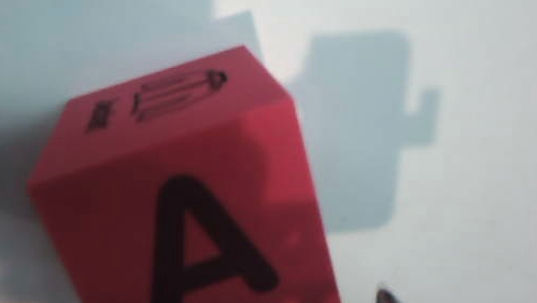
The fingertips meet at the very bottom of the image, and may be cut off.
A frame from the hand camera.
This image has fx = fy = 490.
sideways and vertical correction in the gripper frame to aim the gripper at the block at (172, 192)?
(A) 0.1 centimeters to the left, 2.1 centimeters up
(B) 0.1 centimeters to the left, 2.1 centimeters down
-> (A) 0.1 centimeters to the left, 2.1 centimeters up
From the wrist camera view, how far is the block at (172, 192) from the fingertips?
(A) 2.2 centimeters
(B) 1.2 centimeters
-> (A) 2.2 centimeters
